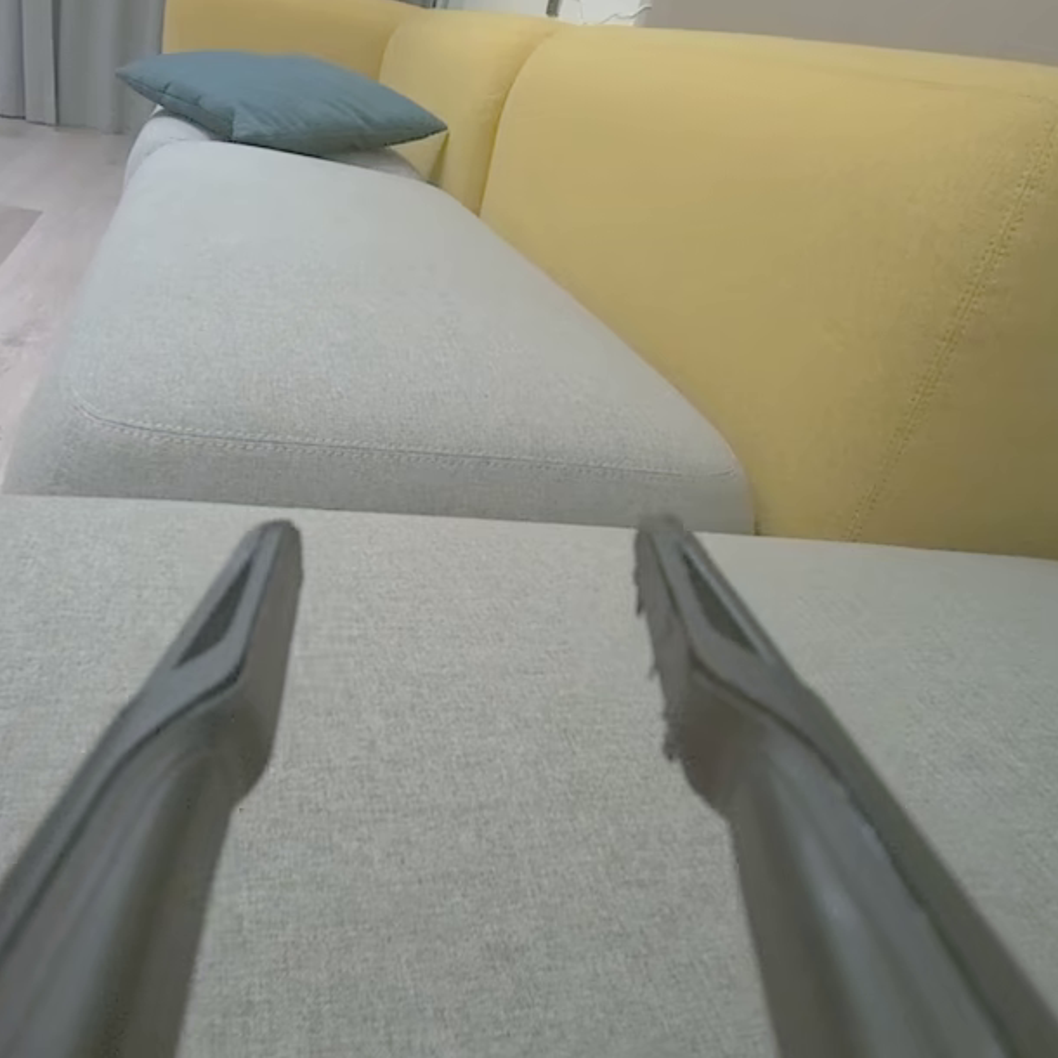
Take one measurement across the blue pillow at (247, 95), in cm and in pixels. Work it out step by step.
Actual span ≈ 65.3 cm
Endpoints: (118, 74), (445, 128)
Apparent span = √((445 − 118)² + (128 − 74)²) = 331 px
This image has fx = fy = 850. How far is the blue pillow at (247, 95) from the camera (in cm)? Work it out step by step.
Depth = focal length × actual span ÷ apparent span = 850 × 65.3 ÷ 331 = 167.7 cm
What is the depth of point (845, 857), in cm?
6.2
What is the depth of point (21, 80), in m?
3.102
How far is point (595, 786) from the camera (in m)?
0.271
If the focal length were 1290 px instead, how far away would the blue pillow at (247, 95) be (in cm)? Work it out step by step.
Depth = focal length × actual span ÷ apparent span = 1290 × 65.3 ÷ 331 = 254.5 cm
